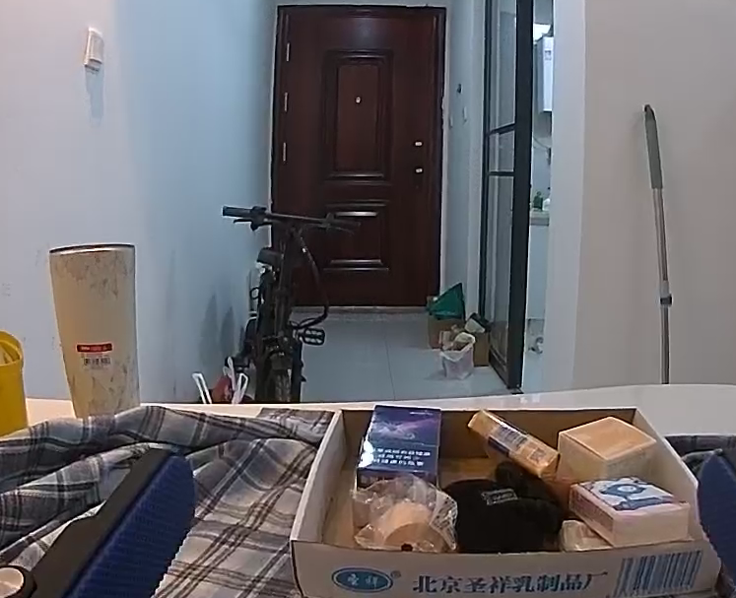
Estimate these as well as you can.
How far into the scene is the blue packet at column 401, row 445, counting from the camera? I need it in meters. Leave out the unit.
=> 0.40
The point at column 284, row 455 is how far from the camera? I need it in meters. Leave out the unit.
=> 0.46
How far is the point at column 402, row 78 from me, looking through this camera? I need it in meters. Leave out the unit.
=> 4.10
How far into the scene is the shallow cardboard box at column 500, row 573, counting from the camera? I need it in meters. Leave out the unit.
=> 0.28
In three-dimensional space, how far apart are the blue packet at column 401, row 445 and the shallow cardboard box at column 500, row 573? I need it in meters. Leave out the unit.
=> 0.13
